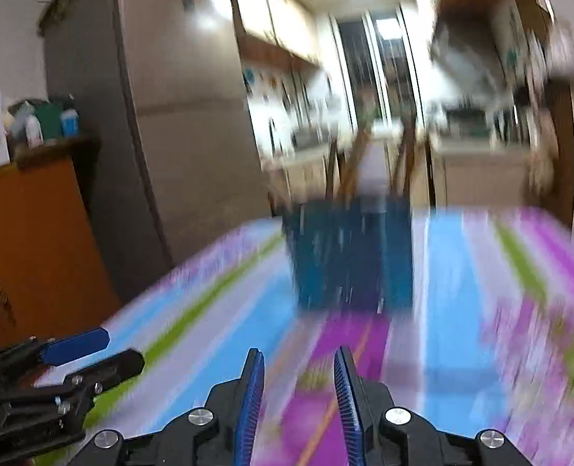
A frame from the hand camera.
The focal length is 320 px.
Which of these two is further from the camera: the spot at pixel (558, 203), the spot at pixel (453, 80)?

The spot at pixel (453, 80)

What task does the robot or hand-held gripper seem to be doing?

It seems to be approaching a container on the table, perhaps to handle it or the things in it.

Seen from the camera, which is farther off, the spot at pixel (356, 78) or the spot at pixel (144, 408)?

The spot at pixel (356, 78)

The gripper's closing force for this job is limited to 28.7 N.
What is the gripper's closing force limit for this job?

28.7 N

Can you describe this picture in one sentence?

A blurry view past dark gripper parts shows a dark teal, box-like container with brown pieces sticking out of it, on a colorful striped surface in a room with tall cabinet-like shapes behind.

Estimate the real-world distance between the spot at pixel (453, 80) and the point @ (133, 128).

302.2 cm

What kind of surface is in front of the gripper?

It is a surface with colorful stripes in blue, purple, green and white, like a tablecloth.

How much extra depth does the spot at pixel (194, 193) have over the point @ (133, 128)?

18.3 cm

